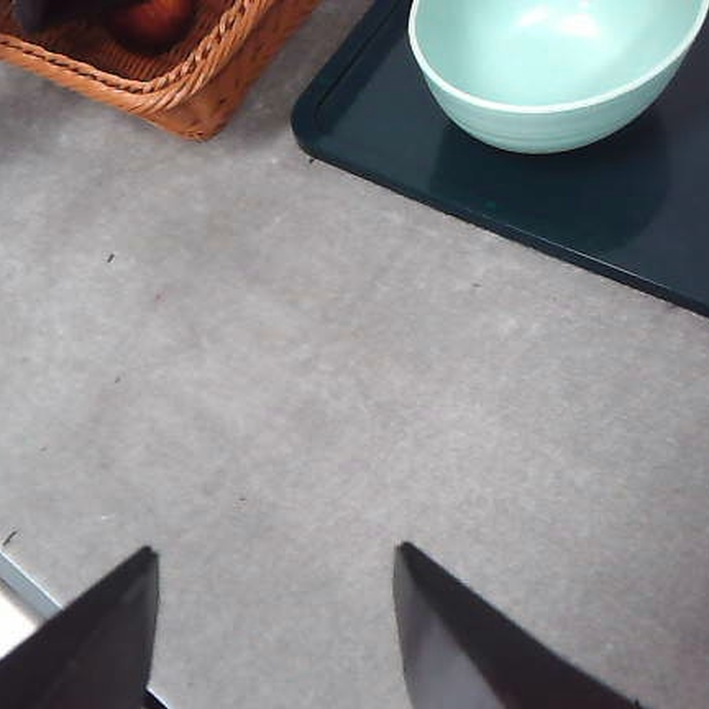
Prompt: In a left-to-right mirrored copy of this picture, which half holds the part of the basket at pixel (187, 89): right or left?
Response: right

Prompt: In standard image coordinates, is the x value of the teal bowl at pixel (530, 74) greater than half the image width?
Response: yes

